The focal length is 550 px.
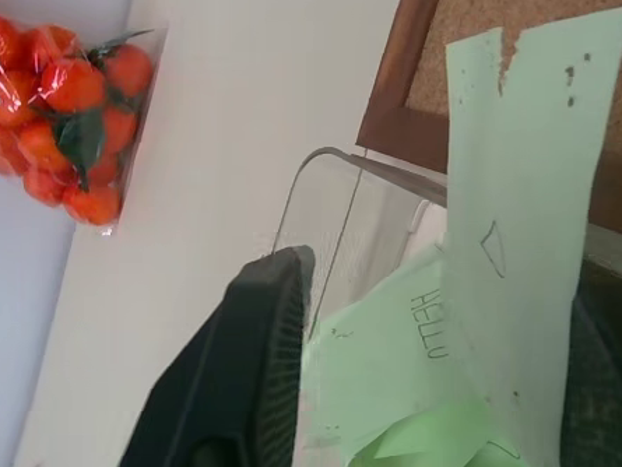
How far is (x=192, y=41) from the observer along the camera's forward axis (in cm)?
39.9

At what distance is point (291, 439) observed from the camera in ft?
0.258

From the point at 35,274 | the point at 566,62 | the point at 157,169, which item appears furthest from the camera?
the point at 35,274

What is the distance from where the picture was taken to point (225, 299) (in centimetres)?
7.8

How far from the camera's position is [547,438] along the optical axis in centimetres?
7.3

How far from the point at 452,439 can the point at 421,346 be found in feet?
0.087

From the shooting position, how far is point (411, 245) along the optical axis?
17.9cm

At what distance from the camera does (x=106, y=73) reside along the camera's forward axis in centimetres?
41.6

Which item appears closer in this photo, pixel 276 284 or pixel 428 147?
pixel 276 284

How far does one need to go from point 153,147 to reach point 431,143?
0.296 meters

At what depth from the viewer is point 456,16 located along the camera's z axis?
18.4 cm

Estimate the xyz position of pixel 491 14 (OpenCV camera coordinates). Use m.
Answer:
(0.059, -0.072, 0.172)

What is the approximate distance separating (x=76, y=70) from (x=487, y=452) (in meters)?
0.377

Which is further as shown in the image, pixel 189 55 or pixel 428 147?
pixel 189 55

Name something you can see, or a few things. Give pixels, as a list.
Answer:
- green note (533, 181)

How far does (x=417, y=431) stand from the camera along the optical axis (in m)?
0.148

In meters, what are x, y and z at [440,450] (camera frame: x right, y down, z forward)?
(0.035, 0.058, 0.147)

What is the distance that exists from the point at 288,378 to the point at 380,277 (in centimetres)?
11.6
